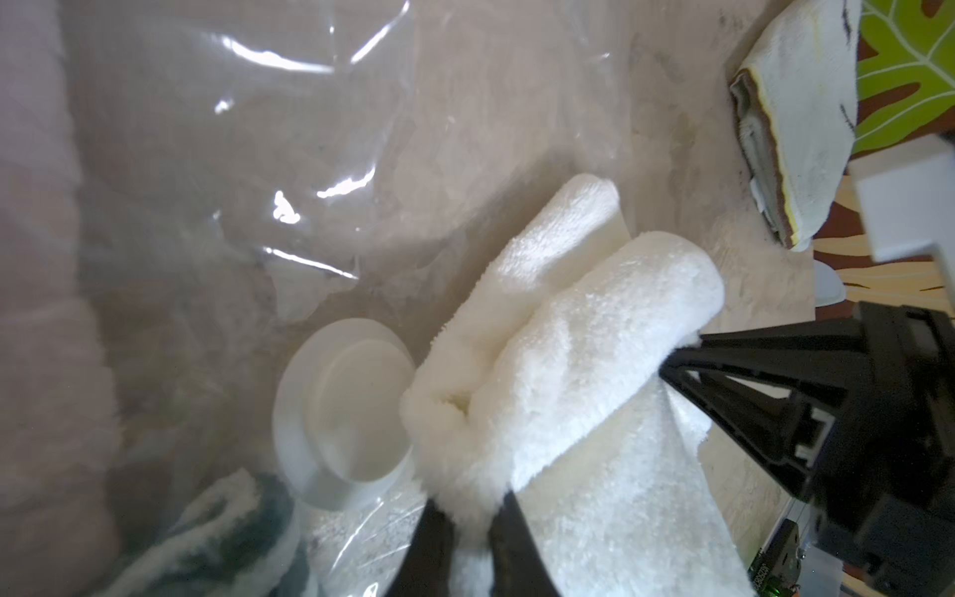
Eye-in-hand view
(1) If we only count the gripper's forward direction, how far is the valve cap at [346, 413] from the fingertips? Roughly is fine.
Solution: About 0.03 m.
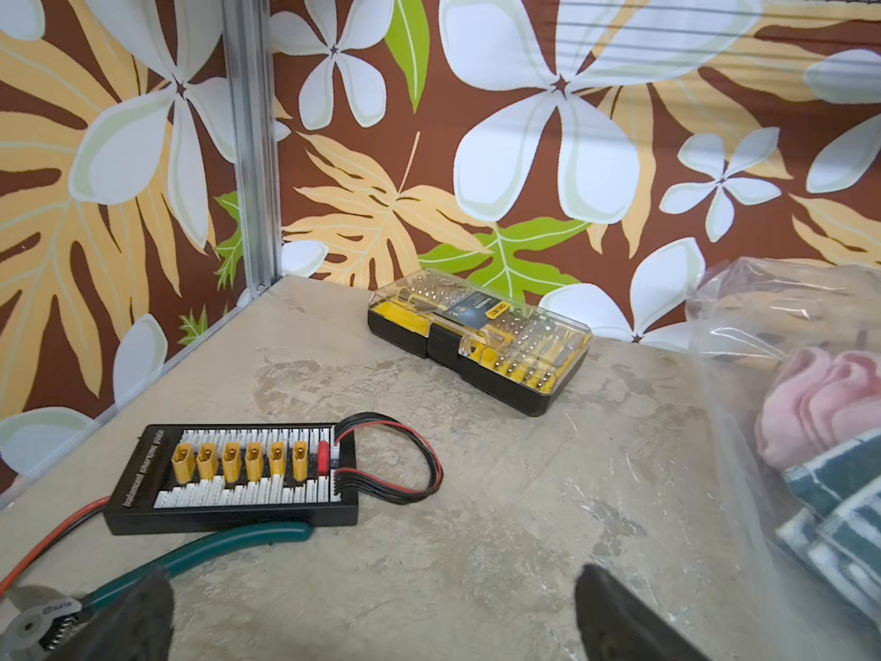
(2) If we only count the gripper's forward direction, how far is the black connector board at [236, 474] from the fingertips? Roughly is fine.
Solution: About 0.13 m.
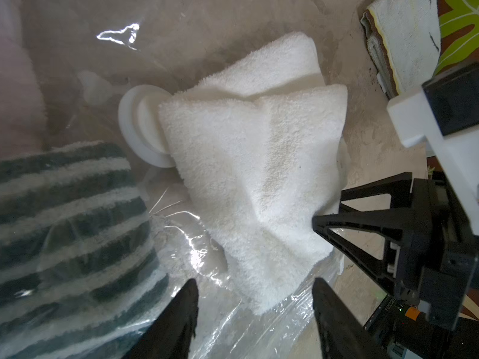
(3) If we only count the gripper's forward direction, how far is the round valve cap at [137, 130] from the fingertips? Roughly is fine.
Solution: About 0.06 m.
